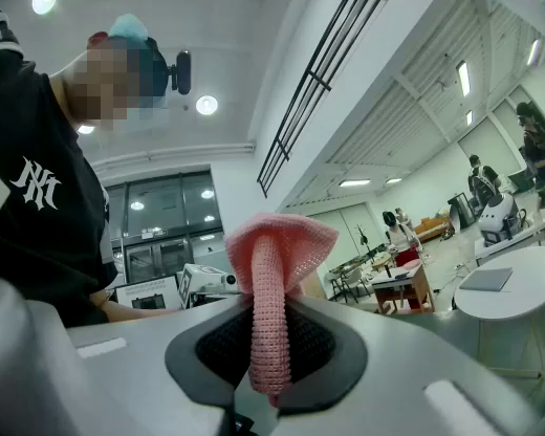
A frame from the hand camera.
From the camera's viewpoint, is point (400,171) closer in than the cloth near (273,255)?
No

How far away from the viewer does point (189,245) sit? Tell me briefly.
By my estimate, point (189,245) is 12.1 feet from the camera.

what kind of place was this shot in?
It's a large indoor workspace or lab with white walls and bright ceiling lights.

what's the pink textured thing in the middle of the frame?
It's a pink cloth with a waffle-like texture, held in the gripper.

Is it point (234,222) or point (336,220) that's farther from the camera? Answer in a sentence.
Looking at point (234,222) and point (336,220), the one further back is point (336,220).

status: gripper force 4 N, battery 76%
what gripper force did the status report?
4 N

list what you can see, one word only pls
cloth, gripper, person, table, laptop, lights, railing, windows, boxes

